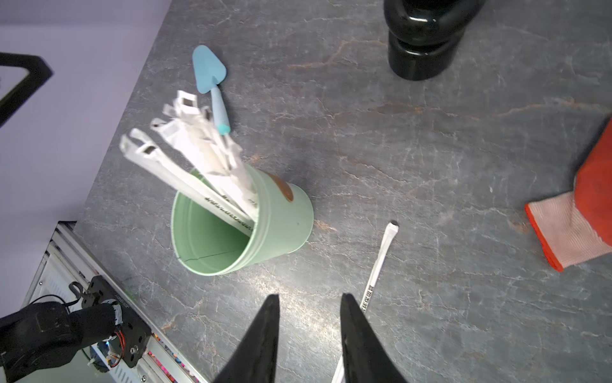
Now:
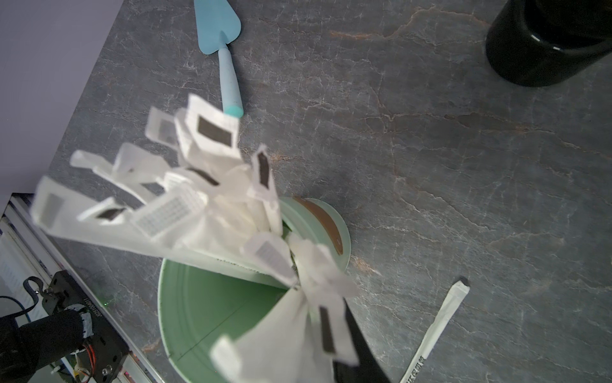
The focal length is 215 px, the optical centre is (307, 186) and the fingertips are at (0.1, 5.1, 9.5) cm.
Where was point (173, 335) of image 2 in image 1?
[179, 249]
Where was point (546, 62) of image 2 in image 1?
[415, 63]
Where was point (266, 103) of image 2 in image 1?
[247, 120]
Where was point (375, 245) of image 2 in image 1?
[331, 208]
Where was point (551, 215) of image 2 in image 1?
[447, 164]
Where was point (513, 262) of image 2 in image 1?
[426, 202]
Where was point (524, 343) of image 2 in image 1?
[441, 262]
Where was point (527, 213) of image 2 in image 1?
[430, 166]
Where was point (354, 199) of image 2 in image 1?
[313, 178]
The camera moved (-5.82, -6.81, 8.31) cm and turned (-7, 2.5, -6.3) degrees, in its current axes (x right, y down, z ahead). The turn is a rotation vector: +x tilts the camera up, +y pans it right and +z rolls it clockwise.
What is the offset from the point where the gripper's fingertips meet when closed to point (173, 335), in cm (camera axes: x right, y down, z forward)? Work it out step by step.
In image 1: (179, 249)
Lens distortion: small
With the camera's turn undone = (179, 249) rotated by (7, -2.5, 6.3) degrees = (164, 208)
Disparity in y = 208 - 335 = -127 px
Pixels from centre = 208 - 186 = 22 px
Depth = (focal length · move down - pixels from centre · move ahead) / disparity = (215 · (-6.81) - 22 · 8.31) / (-127) = (-1464.15 - 182.82) / (-127) = -1646.97 / (-127) = 13.0 cm
Right of the camera ≈ -8.2 cm
Down from the camera ≈ 8.5 cm
Offset = (right, down, depth) - fingertips = (-8.2, 8.5, 13.0) - (0.1, 5.1, 9.5) = (-8.3, 3.4, 3.5) cm
Between the fingers? no
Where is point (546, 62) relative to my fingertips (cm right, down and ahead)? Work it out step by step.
In image 1: (415, 63)
Lens distortion: small
With the camera's turn undone = (415, 63) rotated by (7, -2.5, 6.3) degrees = (426, 42)
Disparity in x = 426 - 546 = -120 px
Pixels from centre = 426 - 307 = 119 px
Depth = (focal length · move right - pixels from centre · move ahead) / disparity = (215 · (-5.82) - 119 · 8.31) / (-120) = (-1251.3 - 988.89) / (-120) = -2240.19 / (-120) = 18.7 cm
Right of the camera ≈ 20.9 cm
Down from the camera ≈ -10.0 cm
Offset = (right, down, depth) - fingertips = (20.9, -10.0, 18.7) - (0.1, 5.1, 9.5) = (20.8, -15.1, 9.2) cm
Between the fingers? no
